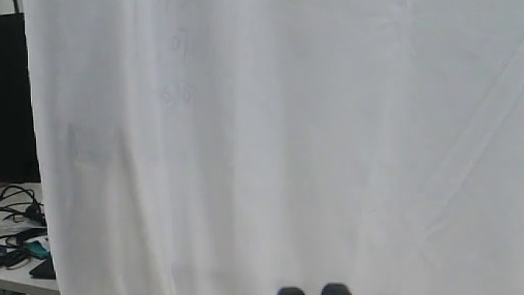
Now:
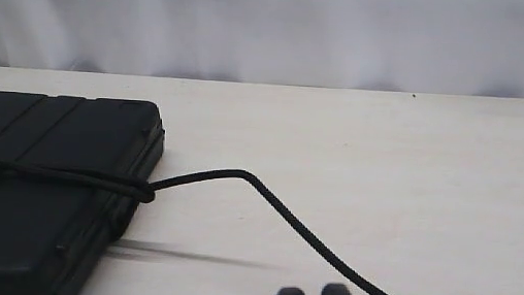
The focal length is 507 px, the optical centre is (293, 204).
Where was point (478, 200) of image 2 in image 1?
out of view
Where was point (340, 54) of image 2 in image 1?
out of view
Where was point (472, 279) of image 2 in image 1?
out of view
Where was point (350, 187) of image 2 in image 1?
out of view
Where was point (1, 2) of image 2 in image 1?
out of view
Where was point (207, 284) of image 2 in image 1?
out of view
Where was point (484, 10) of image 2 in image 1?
out of view
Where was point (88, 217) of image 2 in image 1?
out of view
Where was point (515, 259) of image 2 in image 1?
out of view
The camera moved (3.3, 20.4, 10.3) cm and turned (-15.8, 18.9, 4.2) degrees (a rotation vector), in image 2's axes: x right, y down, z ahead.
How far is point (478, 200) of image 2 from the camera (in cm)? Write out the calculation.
Match in image 1: out of view, so can't triangulate
Depth by eye: about 49.2 cm
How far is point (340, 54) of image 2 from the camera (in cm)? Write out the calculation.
Match in image 1: out of view, so can't triangulate
Depth by eye: about 68.7 cm
